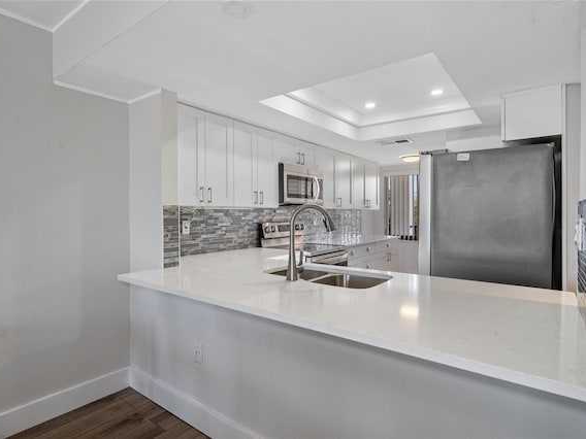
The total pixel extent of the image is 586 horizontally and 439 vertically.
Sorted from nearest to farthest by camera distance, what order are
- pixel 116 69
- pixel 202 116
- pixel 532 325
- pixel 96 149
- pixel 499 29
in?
pixel 532 325, pixel 499 29, pixel 116 69, pixel 96 149, pixel 202 116

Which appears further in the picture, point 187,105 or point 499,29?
point 187,105

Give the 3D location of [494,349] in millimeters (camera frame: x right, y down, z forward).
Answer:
(545, 353, 939)

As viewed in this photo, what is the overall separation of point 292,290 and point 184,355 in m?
0.94

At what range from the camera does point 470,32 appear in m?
1.57

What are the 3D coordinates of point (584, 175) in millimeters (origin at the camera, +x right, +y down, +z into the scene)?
(973, -147, 1168)

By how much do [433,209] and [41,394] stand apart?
2769 mm

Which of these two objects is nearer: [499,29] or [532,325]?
[532,325]

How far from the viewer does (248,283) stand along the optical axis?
177 cm

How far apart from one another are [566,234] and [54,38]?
3331 mm

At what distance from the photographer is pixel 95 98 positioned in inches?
89.4

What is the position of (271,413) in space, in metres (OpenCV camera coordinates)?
(-0.11, 0.95, 1.66)

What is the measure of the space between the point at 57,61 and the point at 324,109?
2.16 m

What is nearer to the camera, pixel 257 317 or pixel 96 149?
pixel 257 317

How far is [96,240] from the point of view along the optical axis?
229 centimetres

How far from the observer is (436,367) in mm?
1213

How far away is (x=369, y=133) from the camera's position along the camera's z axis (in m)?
3.89

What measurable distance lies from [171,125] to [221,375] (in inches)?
63.7

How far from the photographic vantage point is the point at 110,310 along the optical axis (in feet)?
7.80

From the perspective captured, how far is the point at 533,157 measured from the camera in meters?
2.09

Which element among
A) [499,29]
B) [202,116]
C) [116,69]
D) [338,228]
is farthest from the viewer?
[338,228]

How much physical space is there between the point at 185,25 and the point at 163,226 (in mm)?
1233

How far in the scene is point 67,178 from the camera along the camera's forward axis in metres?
2.14
